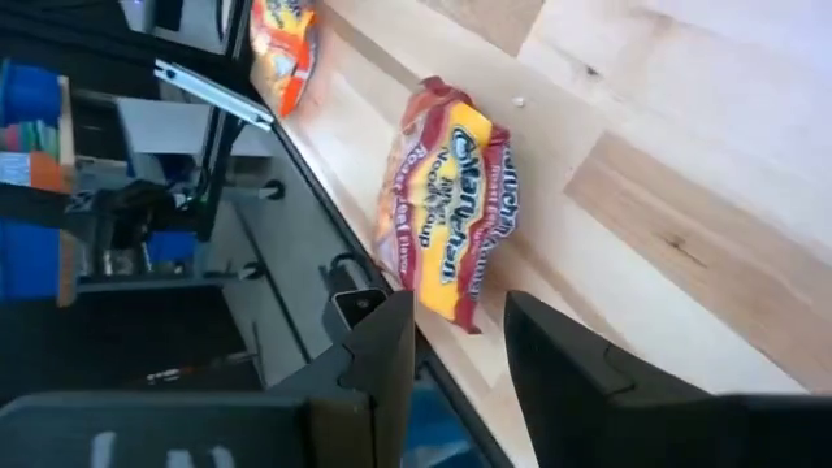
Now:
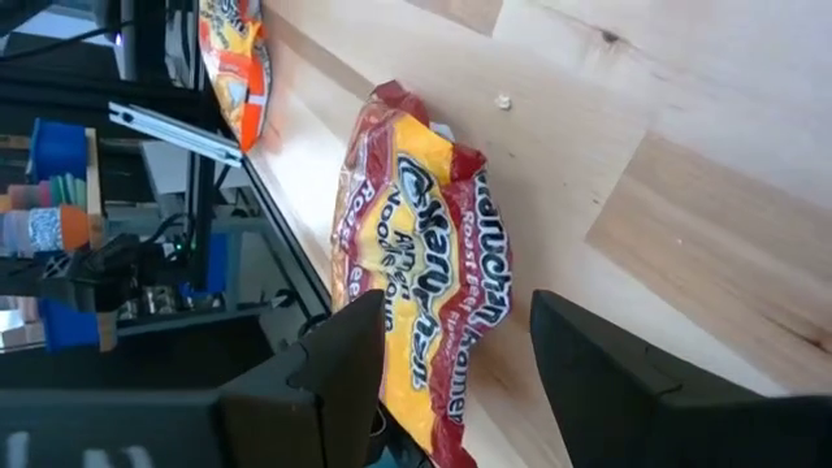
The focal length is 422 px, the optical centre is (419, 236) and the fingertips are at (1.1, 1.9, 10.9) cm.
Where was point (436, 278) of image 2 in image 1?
[466, 210]
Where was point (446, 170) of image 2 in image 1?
[486, 139]
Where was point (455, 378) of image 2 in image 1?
[478, 267]
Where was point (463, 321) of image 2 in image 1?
[485, 233]
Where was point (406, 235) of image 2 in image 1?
[450, 180]
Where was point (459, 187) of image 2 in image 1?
[492, 150]
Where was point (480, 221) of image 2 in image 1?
[503, 171]
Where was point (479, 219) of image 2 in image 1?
[503, 170]
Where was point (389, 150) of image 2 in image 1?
[445, 123]
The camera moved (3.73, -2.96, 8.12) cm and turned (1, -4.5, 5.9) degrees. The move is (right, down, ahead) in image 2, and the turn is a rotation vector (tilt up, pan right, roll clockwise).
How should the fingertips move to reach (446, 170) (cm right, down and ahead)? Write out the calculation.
Match in image 1: (486, 139)
Lens distortion: small
Without the rotation = (486, 139) rotated by (-1, 4.5, -5.9) degrees = (510, 137)
Parallax in x = 510 - 446 = 64 px
Pixels from centre = 510 - 419 = 91 px
Depth = (focal length * move right - pixels from centre * move ahead) / parallax = (422 * 3.73 - 91 * 8.12) / 64 = (1574.06 - 738.92) / 64 = 835.14 / 64 = 13.0 cm
Right of the camera = (x - centre x) * depth / focal length = (446 - 419) * 13.0 / 422 = 0.8 cm
Down from the camera = (y - centre y) * depth / focal length = (170 - 236) * 13.0 / 422 = -2.0 cm
Offset = (right, down, depth) - fingertips = (0.8, -2.0, 13.0) - (1.1, 1.9, 10.9) = (-0.3, -3.9, 2.1) cm
If I closed now, would that point be between the fingertips? no
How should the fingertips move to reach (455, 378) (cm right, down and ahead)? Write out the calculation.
Match in image 1: (478, 267)
Lens distortion: small
Without the rotation = (478, 267) rotated by (-1, 4.5, -5.9) degrees = (516, 267)
Parallax in y = 267 - 378 = -111 px
Pixels from centre = 267 - 236 = 31 px
Depth = (focal length * move down - pixels from centre * move ahead) / parallax = (422 * (-2.96) - 31 * 8.12) / (-111) = (-1249.12 - 251.72) / (-111) = -1500.84 / (-111) = 13.5 cm
Right of the camera = (x - centre x) * depth / focal length = (455 - 419) * 13.5 / 422 = 1.2 cm
Down from the camera = (y - centre y) * depth / focal length = (378 - 236) * 13.5 / 422 = 4.5 cm
Offset = (right, down, depth) - fingertips = (1.2, 4.5, 13.5) - (1.1, 1.9, 10.9) = (0.1, 2.6, 2.6) cm
If I closed now, would that point be between the fingertips? no
